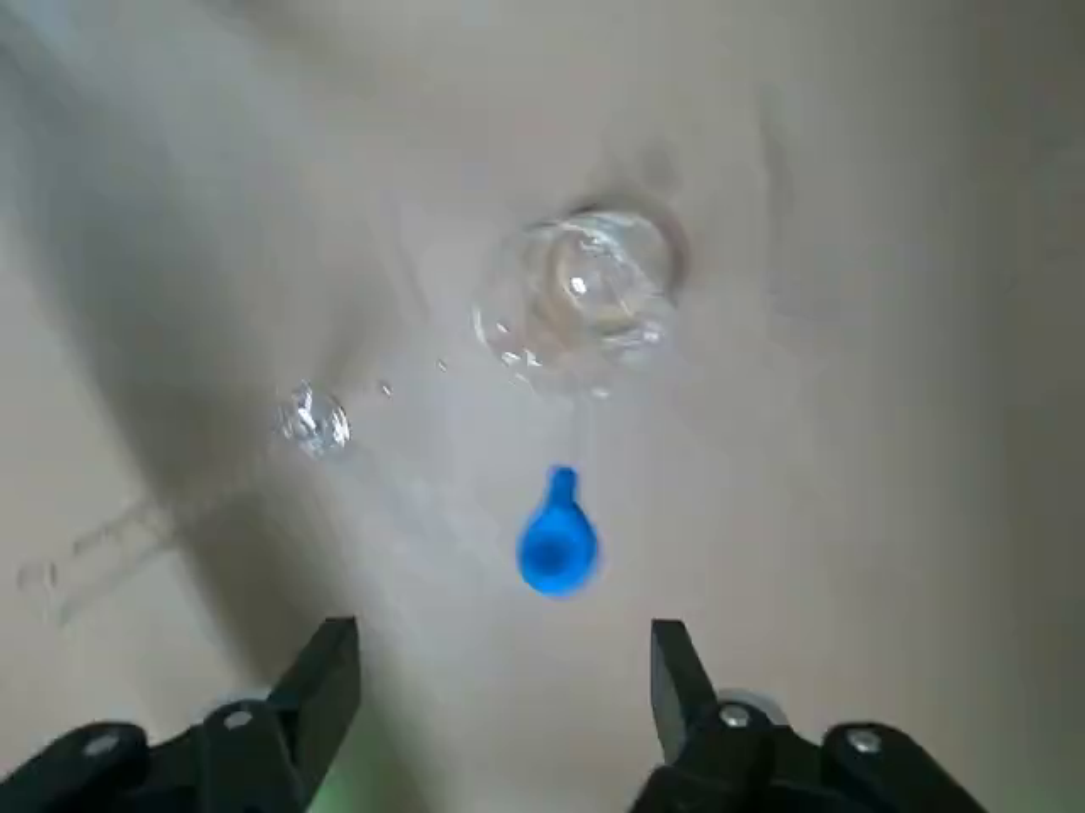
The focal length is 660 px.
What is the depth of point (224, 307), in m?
0.51
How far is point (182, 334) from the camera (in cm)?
52.8
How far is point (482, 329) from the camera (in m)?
0.46
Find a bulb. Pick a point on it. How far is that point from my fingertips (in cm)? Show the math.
Where the fingertips would meet: pixel (508, 639), depth ≈ 15.6 cm
Bulb: pixel (558, 542), depth ≈ 24.4 cm
Ahead = object depth - fingertip depth = 24.4 - 15.6 = 8.8 cm
Right of the fingertips ≈ 1.4 cm
Down from the fingertips ≈ -0.5 cm
Distance = √(ahead² + right² + down²) = √(8.8² + 1.4² + (-0.5)²) = 8.9 cm
